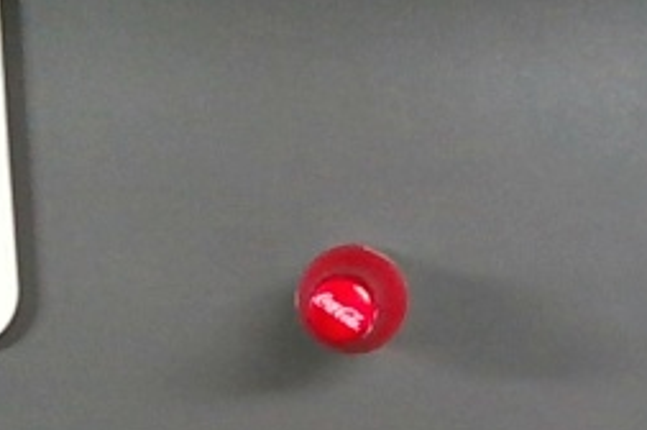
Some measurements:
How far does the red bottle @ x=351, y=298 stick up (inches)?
6.4
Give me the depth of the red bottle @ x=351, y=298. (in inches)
16.0
